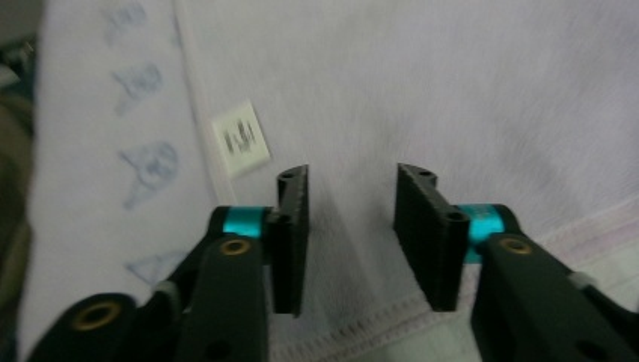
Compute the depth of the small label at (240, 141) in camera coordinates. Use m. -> 0.172 m, roughly.
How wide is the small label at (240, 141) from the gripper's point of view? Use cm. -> It's about 2.3 cm across.
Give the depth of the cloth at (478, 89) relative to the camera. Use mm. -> I'd say 156 mm.
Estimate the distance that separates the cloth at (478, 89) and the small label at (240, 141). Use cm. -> It comes to 12.1 cm.
